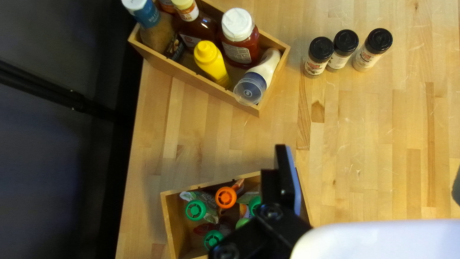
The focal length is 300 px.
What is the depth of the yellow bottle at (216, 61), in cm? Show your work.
Actual size: about 4.0 cm
Edge pixels: (205, 71), (222, 57)
Apparent size = sqrt((222 - 205)^2 + (71 - 57)^2) = 22 px
Distance = focal length * actual size / apparent size = 300 * 4.0 / 22 = 54.5 cm
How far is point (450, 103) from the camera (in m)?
0.63
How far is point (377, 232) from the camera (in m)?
0.08
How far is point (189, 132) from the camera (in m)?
0.65
